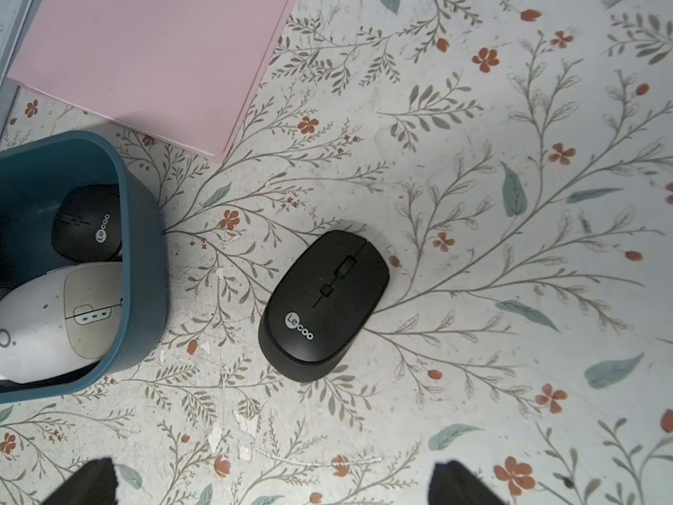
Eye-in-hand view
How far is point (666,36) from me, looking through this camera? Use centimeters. 27.3 centimeters.
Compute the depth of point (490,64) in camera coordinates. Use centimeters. 28.3 centimeters.
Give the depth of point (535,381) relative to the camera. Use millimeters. 237 millimeters.
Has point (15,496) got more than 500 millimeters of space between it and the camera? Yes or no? No.
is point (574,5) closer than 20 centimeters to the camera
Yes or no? No.
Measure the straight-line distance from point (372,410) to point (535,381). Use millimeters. 95 millimeters.
